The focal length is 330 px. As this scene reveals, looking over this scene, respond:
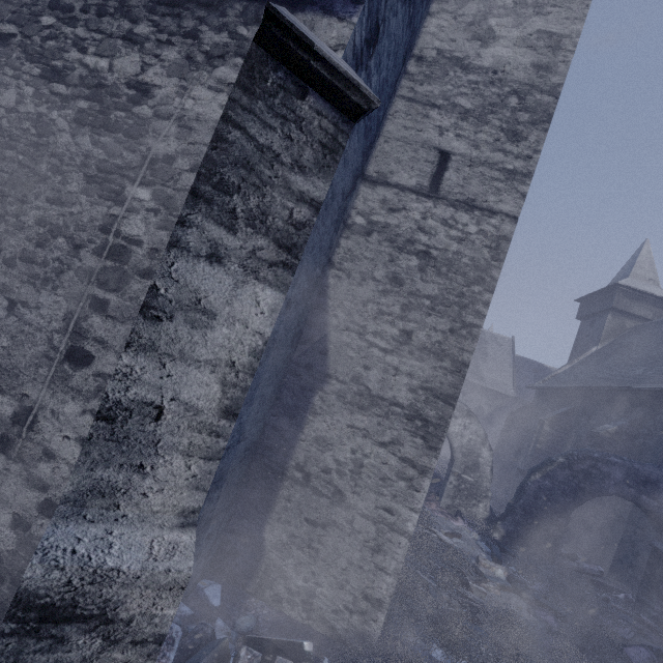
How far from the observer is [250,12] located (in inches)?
131

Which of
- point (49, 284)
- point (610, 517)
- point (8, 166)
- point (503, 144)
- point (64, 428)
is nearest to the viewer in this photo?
point (64, 428)

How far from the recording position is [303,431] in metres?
4.97

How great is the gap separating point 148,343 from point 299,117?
1384 mm

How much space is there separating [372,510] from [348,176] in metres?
4.74

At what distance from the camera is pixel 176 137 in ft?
10.5

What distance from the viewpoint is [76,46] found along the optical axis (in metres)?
3.54

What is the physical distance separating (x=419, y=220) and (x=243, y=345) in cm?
440

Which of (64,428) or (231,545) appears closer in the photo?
(64,428)

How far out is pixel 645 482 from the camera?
1027cm

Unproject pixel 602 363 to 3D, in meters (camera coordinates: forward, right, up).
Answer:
(18.78, 15.35, -1.79)

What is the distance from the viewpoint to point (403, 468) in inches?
186

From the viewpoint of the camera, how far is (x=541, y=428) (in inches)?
696

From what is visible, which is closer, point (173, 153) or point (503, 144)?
point (173, 153)

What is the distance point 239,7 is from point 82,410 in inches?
164

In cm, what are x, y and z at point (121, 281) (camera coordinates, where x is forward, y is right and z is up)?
(300, -190, 46)

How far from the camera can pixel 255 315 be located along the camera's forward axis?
1.73 meters

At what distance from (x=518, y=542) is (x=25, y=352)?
13.4m

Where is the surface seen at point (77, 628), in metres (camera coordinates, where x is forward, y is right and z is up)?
(1.32, -1.01, -1.18)

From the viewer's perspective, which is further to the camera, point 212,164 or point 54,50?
point 54,50

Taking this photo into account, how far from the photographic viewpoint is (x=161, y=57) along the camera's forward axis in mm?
3381

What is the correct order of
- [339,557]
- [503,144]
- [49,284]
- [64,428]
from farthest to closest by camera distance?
[503,144]
[339,557]
[49,284]
[64,428]

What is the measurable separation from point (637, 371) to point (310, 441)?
17412mm
